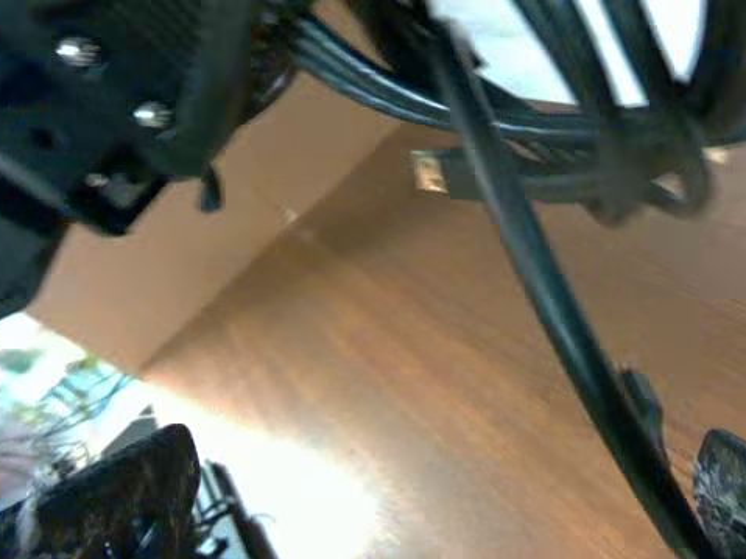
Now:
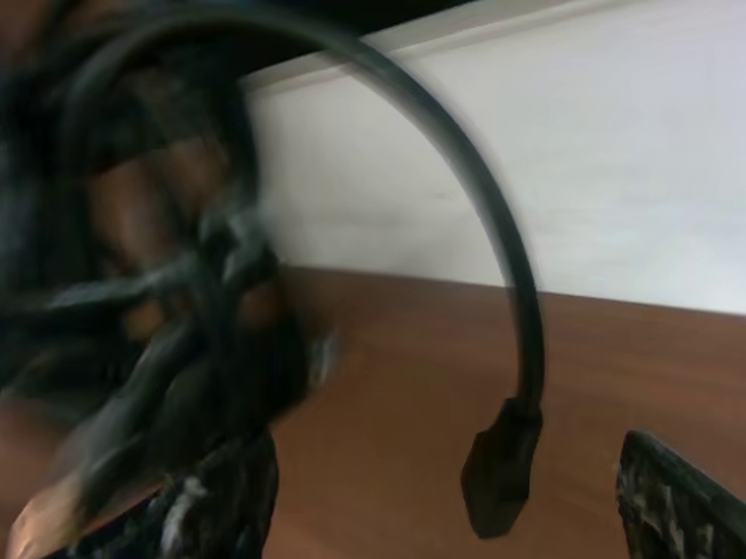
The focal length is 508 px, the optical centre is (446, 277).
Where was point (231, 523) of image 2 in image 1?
on the gripper
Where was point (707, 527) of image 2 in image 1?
on the gripper
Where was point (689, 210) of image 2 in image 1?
out of view
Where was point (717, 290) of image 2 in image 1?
out of view
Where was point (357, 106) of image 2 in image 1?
out of view
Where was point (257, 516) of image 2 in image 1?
on the gripper
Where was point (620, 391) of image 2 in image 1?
out of view
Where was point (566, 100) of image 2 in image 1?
out of view
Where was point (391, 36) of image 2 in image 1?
out of view
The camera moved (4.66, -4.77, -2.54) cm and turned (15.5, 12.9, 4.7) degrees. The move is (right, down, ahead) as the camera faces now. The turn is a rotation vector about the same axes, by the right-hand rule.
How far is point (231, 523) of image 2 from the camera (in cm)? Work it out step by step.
Same point in image 1: it moves with the camera, so can't triangulate
Depth by eye ~ 7.8 cm
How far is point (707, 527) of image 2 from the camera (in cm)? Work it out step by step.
Same point in image 1: it moves with the camera, so can't triangulate
Depth by eye ~ 6.3 cm
